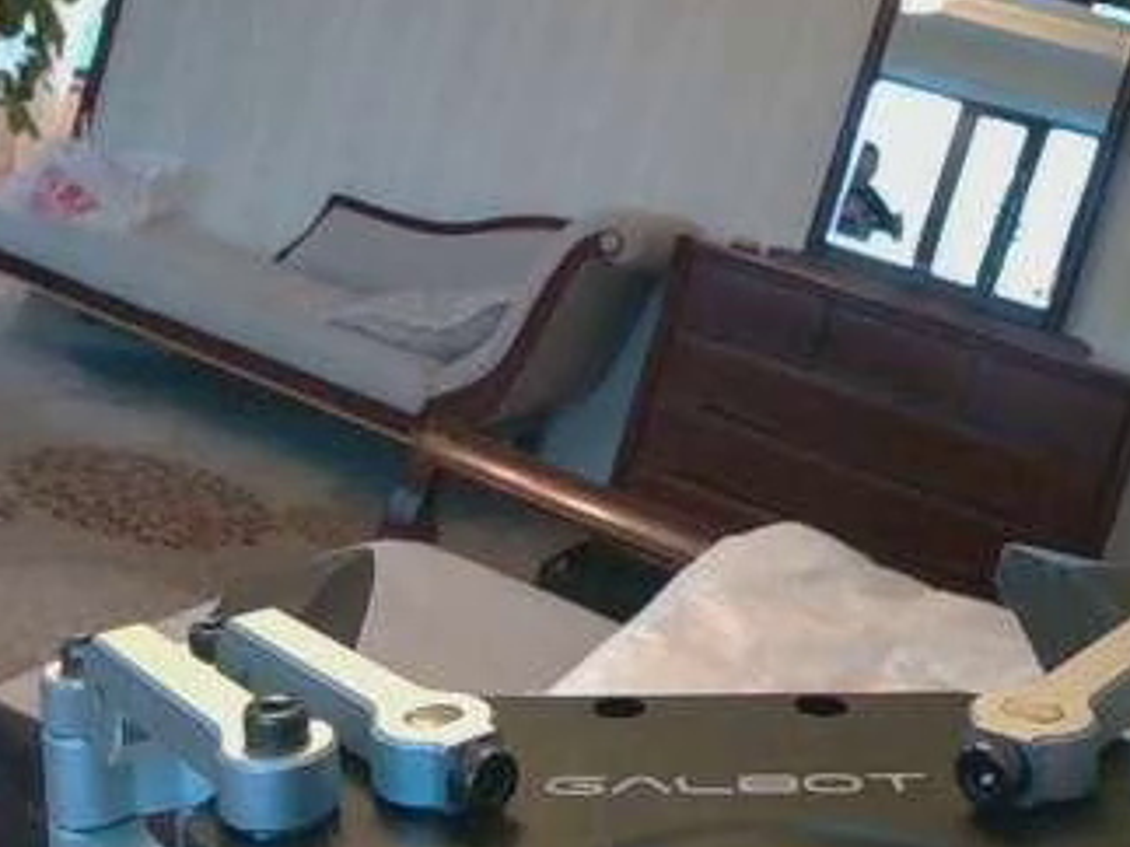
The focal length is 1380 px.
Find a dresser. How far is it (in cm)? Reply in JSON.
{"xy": [904, 425], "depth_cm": 427.5}
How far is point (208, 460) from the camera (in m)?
4.40
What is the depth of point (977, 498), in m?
4.21
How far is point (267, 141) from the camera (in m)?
5.46
